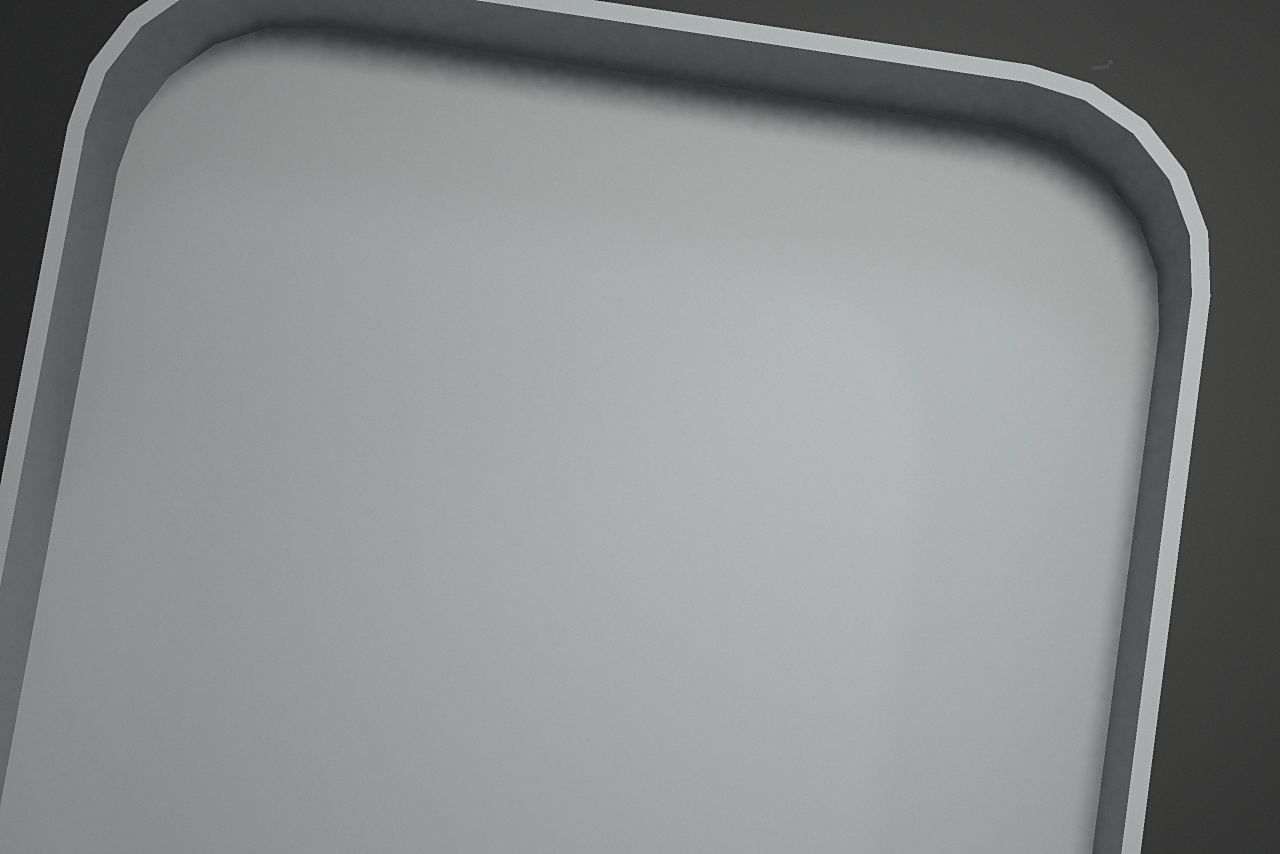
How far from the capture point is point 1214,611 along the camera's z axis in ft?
1.72

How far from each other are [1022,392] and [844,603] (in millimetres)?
49

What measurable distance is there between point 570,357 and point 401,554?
0.05 metres

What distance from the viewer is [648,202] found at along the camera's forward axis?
0.53 m

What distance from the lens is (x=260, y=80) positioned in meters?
0.54

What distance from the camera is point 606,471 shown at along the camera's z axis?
52.4 centimetres

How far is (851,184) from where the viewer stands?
0.53 metres

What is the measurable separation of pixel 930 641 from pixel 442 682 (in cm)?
8.6

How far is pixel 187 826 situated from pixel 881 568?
0.13 metres

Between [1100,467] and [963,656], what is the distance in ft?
0.14

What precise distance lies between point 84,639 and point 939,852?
6.05 inches

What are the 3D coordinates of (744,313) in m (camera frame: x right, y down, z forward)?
(0.019, -0.020, 0.529)

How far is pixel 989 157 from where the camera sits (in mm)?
533

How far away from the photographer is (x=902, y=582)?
0.52m

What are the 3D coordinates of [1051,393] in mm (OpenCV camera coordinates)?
(73, -6, 527)

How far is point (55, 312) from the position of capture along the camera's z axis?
1.639 feet

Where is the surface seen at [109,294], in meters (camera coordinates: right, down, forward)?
(-0.095, -0.024, 0.529)

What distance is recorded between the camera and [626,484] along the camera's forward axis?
0.52m
